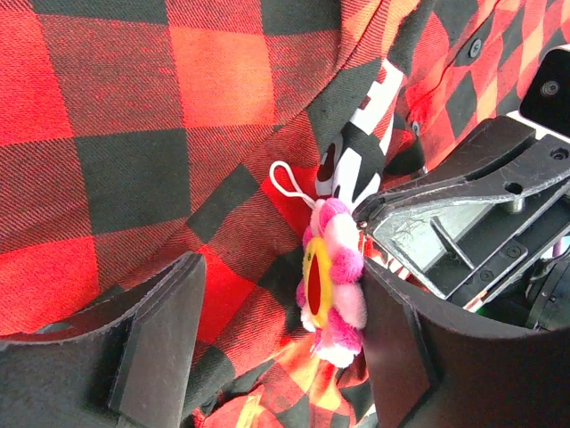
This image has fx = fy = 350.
range to the garment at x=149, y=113	13 cm
sideways offset of the garment from fingertips	Left 5 cm
